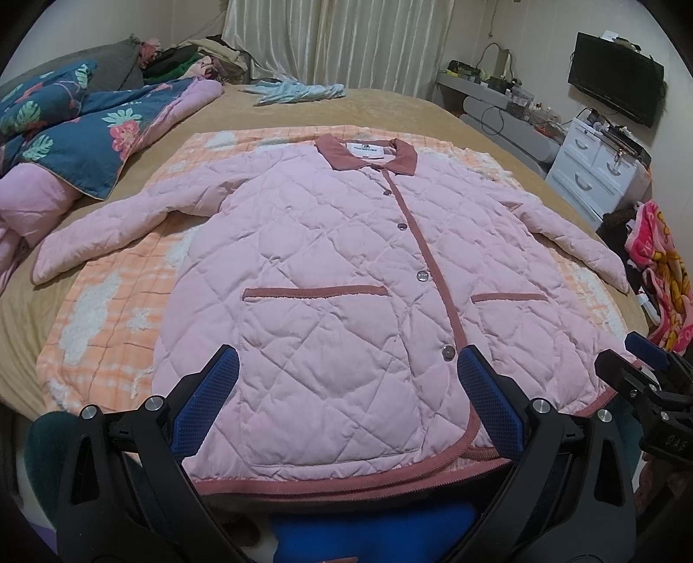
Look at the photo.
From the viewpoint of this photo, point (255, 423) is 179 mm away.
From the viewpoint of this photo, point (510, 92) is 1654 mm away.
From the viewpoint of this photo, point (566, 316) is 281 mm away.
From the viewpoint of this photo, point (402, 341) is 237 mm away.
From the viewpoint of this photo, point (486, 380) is 82 mm away.
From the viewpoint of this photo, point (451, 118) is 1207 mm away.
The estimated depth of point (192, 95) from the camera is 862 mm.
